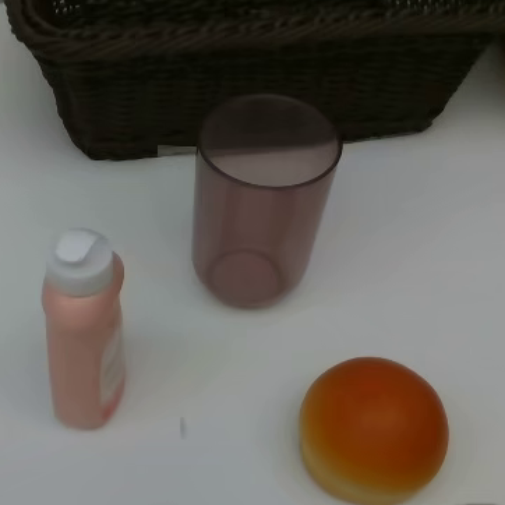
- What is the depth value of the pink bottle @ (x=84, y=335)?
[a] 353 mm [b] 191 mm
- a
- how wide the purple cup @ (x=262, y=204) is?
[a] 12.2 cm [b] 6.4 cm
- b
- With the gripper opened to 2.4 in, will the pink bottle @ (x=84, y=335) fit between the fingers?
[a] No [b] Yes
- b
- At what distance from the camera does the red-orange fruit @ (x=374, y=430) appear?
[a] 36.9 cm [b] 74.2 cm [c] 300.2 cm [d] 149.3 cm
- a
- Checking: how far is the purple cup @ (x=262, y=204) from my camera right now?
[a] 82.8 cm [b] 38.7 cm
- b
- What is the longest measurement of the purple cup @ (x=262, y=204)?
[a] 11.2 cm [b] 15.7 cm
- a
